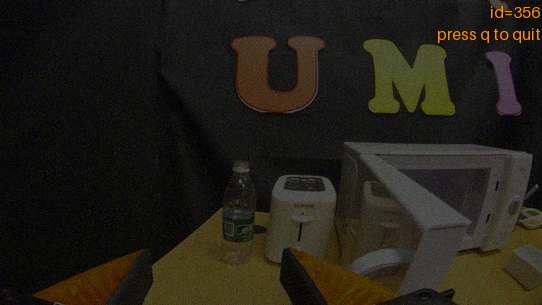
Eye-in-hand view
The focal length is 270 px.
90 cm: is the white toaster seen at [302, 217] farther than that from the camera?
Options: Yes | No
No
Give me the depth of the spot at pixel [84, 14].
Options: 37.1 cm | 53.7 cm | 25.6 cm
53.7 cm
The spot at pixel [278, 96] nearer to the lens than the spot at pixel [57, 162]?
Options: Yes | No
No
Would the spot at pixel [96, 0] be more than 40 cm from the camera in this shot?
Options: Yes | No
Yes
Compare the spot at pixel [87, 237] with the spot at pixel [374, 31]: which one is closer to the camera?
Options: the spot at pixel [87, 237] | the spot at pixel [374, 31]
the spot at pixel [87, 237]
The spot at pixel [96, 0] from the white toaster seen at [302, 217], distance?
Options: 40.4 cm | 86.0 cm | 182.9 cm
86.0 cm
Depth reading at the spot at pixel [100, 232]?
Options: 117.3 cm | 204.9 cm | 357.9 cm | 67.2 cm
67.2 cm
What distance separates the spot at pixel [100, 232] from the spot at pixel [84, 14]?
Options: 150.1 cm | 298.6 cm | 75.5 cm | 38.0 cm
75.5 cm
